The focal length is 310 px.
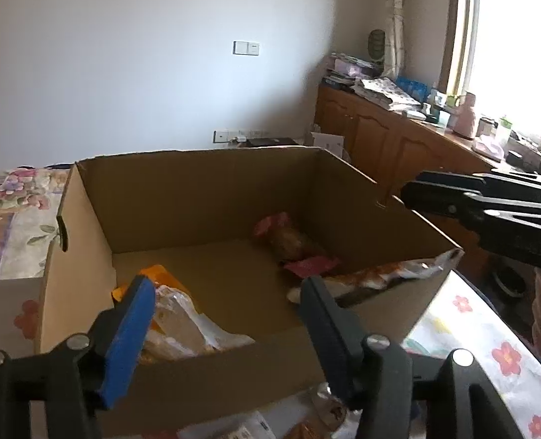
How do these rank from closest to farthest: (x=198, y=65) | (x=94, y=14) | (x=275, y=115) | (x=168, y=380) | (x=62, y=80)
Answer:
(x=168, y=380) → (x=94, y=14) → (x=62, y=80) → (x=198, y=65) → (x=275, y=115)

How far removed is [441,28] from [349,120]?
91.6 centimetres

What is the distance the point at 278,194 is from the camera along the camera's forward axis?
1.300ft

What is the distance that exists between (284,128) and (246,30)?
770 millimetres

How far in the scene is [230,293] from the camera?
1.055 ft

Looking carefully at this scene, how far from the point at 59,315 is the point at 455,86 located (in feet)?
6.971

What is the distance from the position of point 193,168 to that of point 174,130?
1.667 meters

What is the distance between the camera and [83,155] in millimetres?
1625

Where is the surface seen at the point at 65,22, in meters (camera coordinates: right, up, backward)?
(-1.085, 1.087, -1.129)

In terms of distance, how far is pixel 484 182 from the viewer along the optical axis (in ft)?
0.605

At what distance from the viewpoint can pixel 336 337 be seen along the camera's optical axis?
0.278ft

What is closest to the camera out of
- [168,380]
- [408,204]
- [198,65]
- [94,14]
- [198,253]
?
[168,380]

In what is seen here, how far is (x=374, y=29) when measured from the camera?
195.5cm

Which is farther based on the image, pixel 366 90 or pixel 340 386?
pixel 366 90

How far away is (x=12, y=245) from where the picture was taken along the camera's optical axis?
569 mm

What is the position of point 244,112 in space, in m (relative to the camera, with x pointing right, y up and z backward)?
(-0.165, 0.717, -1.969)

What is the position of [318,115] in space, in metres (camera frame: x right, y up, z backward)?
(0.371, 0.757, -2.145)

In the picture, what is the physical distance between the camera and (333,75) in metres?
1.953

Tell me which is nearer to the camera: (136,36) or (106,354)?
(106,354)

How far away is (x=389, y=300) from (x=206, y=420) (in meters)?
0.158

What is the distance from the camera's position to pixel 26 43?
107.1 cm

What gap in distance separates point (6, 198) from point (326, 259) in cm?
96.3

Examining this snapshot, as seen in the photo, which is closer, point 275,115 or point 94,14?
point 94,14
